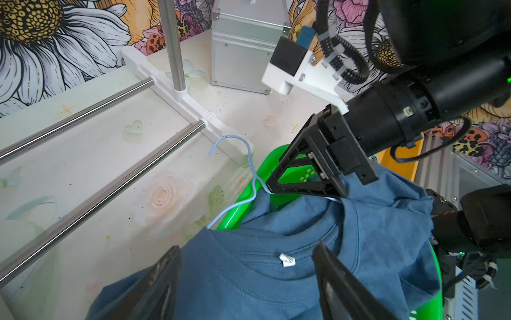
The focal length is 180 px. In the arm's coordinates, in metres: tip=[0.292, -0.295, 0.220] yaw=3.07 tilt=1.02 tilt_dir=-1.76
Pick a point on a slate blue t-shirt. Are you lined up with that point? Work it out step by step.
Slate blue t-shirt: pixel (237, 282)
Going straight down, the gripper lands at: (234, 262)
Offset right in the picture ≈ 0.003 m
Offset up in the picture ≈ -0.015 m
Picture right, in the arm's axes = (cos(yaw), sin(yaw)) = (cos(3.07), sin(3.07)) = (-0.997, 0.072)
Picture up, in the arm's axes = (-sin(yaw), cos(yaw)) = (-0.072, -0.997)
Move = offset right × picture right + offset up × picture up = 0.003 × (-0.997, 0.072) + (-0.015) × (-0.072, -0.997) = (-0.002, 0.015) m
New position = tip + move = (0.292, -0.295) + (-0.002, 0.015) = (0.290, -0.280) m
Distance to move = √((-0.002)² + 0.015²) = 0.015 m
Lined up (within 0.02 m)? 0.015 < 0.02, so yes
